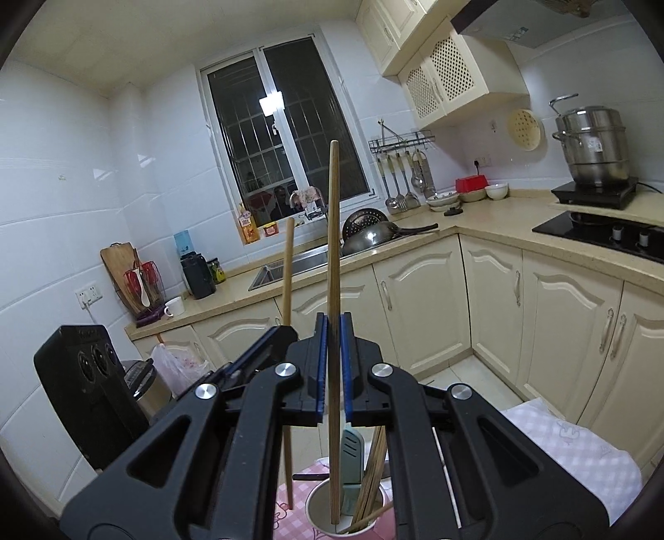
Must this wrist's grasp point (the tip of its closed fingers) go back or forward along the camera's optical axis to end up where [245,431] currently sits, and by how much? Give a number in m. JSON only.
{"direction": "back", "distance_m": 0.078}

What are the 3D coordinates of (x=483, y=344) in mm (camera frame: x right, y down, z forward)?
(766, 454, 1104)

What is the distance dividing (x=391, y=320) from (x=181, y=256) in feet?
4.117

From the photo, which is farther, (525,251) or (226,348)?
(226,348)

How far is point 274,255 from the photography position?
1.577 metres

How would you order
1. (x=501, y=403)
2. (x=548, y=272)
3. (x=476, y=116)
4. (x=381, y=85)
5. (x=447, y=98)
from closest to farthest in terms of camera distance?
(x=548, y=272) < (x=501, y=403) < (x=447, y=98) < (x=476, y=116) < (x=381, y=85)

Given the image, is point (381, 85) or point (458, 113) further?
point (381, 85)

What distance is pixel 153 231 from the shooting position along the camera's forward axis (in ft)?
4.158

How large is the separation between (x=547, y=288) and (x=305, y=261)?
1.127 meters

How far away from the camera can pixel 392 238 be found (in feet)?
3.806

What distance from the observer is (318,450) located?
97.1 centimetres

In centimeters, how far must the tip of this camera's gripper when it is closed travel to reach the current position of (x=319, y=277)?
90.9

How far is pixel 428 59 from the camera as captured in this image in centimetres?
102.5

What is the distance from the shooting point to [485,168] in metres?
1.419

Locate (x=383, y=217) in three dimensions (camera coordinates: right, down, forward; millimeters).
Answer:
(264, -210, 1363)

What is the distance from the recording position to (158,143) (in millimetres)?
1298

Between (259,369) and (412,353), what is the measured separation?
121.6 cm

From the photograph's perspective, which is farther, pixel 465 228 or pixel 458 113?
pixel 458 113

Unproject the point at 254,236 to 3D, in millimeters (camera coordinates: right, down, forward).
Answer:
(-505, -122, 1570)

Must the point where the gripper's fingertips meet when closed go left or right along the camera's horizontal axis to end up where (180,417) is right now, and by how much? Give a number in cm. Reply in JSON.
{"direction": "left", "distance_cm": 4.4}

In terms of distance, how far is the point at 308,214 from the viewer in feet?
4.784

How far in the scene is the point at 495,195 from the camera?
1.281 metres

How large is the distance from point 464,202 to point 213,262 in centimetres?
162.0

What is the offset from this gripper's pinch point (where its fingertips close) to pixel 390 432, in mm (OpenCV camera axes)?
(15, 14, -70)

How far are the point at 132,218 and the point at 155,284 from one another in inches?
18.00

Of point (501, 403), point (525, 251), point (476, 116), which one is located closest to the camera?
point (525, 251)

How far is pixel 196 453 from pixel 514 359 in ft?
3.954
